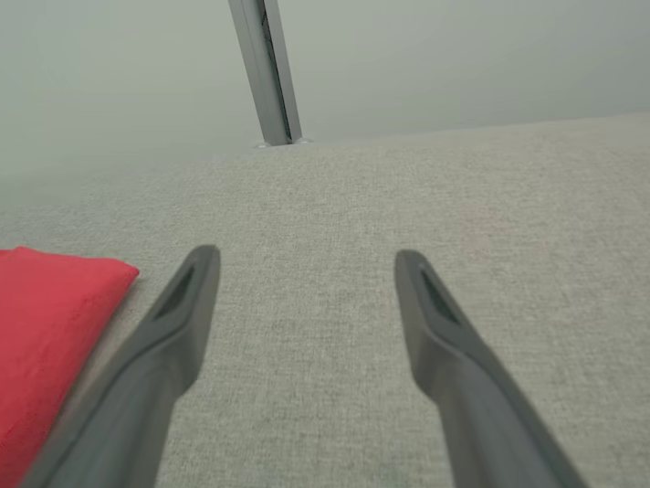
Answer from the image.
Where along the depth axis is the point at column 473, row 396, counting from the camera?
0.072 meters.
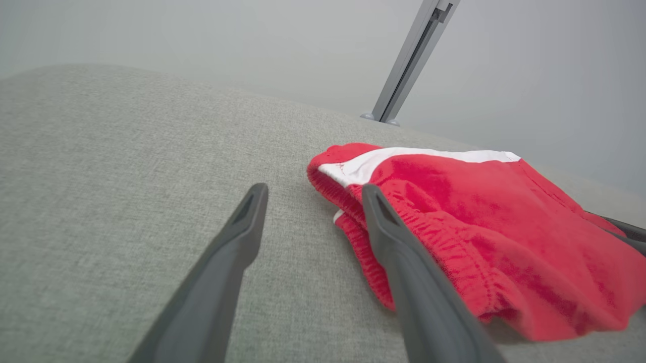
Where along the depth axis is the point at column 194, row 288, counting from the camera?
0.062 meters.
